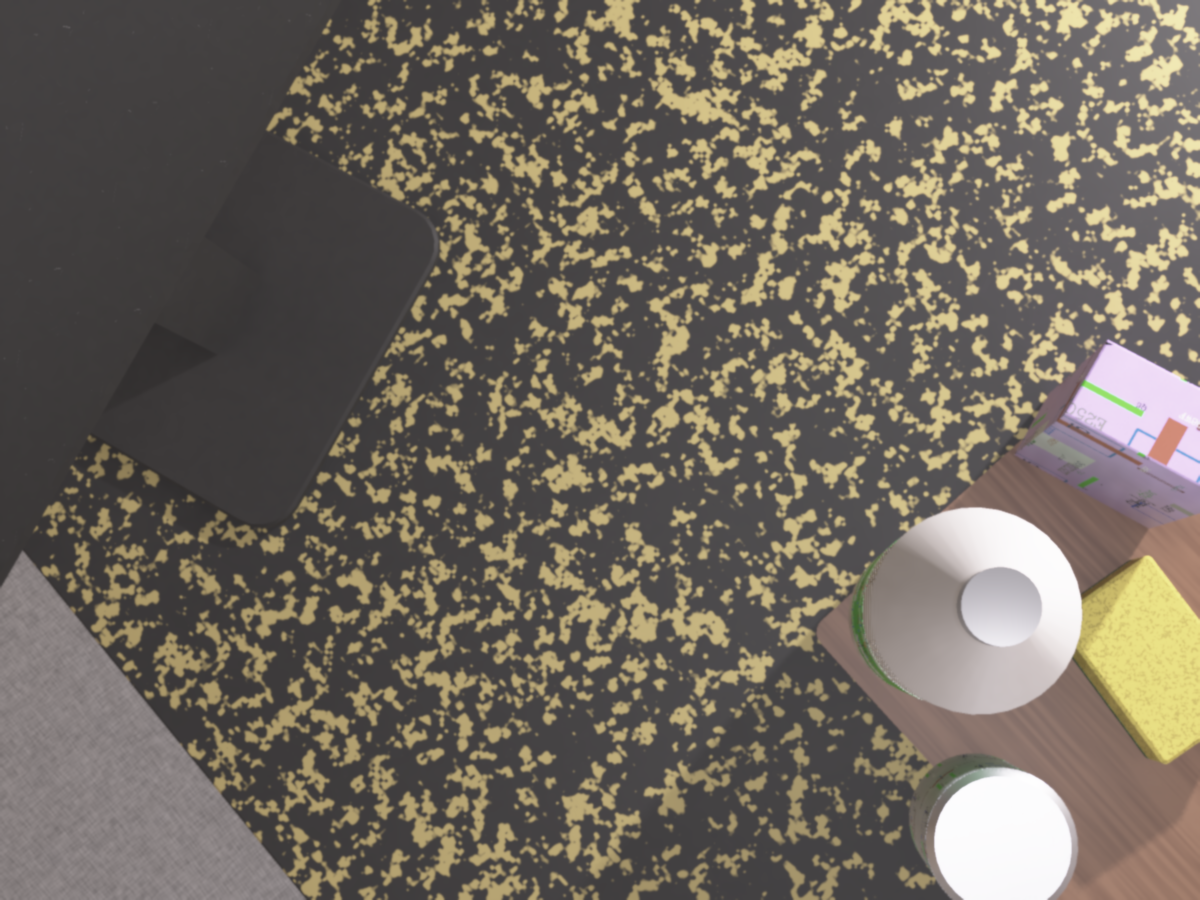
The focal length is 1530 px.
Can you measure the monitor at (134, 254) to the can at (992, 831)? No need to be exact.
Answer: 517 mm
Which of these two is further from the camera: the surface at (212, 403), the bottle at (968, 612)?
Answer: The surface at (212, 403)
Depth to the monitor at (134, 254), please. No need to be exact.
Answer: 772 mm
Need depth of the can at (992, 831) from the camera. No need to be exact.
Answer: 761 mm
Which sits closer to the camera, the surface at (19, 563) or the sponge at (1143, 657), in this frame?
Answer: The sponge at (1143, 657)
